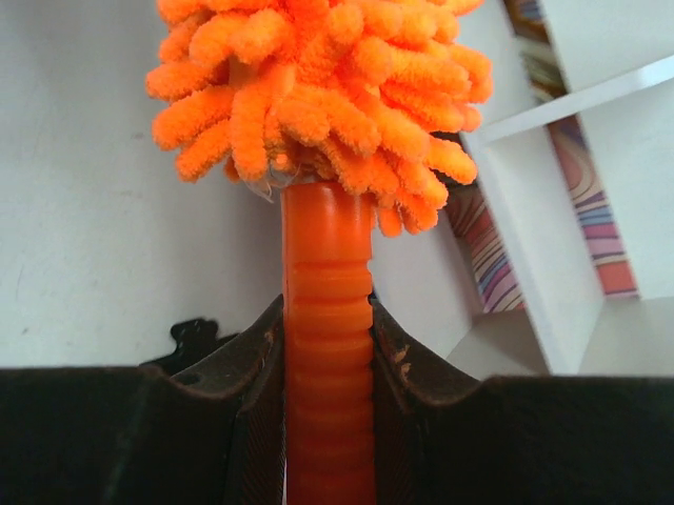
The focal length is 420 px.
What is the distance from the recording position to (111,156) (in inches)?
13.75

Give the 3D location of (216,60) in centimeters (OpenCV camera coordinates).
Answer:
(-2.4, -4.0, 8.4)

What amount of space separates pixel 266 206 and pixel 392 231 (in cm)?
34.1

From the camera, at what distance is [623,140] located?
0.334 metres

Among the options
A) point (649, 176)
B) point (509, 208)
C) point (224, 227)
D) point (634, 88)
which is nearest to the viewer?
point (634, 88)

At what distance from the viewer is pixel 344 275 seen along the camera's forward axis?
0.343ft

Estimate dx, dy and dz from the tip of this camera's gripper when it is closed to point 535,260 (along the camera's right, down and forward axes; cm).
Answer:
(14.2, -1.5, 14.2)

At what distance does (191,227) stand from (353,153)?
325 millimetres

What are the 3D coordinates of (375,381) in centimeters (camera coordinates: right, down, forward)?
(1.0, 3.0, 10.0)

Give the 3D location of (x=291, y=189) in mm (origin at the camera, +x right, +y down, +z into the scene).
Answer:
(-11, -17, 104)

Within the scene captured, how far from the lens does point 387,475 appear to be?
0.269ft

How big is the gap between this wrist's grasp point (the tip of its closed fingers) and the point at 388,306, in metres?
0.227

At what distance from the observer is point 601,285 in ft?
1.324

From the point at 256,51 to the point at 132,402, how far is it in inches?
2.66

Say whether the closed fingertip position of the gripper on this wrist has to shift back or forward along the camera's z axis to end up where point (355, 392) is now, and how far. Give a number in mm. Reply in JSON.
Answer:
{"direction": "back", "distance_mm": 46}

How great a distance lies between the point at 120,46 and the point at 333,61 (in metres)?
0.381

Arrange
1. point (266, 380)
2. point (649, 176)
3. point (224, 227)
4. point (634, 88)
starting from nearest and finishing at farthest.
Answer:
point (266, 380), point (634, 88), point (649, 176), point (224, 227)

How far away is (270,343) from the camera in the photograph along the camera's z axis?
0.098 m

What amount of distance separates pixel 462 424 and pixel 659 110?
377mm

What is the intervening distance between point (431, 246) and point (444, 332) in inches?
3.52

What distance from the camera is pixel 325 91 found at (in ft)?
0.284

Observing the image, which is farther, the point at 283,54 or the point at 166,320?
the point at 166,320

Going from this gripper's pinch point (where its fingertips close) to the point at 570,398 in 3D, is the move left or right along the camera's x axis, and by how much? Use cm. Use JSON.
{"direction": "right", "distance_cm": 2.1}

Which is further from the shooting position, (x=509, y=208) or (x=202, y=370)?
(x=509, y=208)

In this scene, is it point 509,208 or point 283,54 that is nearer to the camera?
point 283,54

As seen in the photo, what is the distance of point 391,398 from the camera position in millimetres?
76

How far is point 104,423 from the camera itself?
32mm
